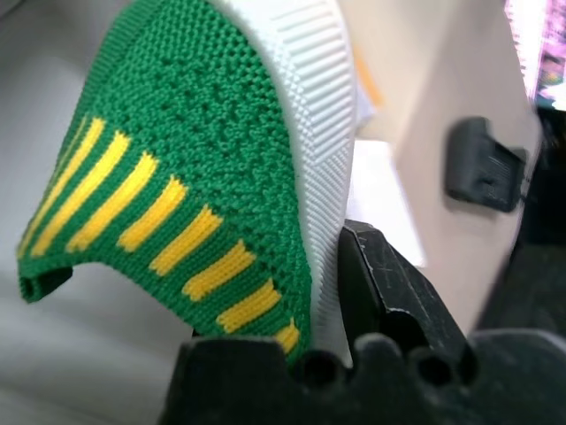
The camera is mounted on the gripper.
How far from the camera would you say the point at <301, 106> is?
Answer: 6.9 cm
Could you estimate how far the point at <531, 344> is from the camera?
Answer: 5.5 cm
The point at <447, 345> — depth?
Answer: 6.2 cm
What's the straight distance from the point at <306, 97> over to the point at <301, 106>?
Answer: 0.2 cm
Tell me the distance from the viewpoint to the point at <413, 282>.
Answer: 7.2 cm
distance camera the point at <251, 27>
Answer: 6.5 cm
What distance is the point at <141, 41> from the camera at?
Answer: 6.8 cm
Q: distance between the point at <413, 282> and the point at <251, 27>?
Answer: 5.9 cm
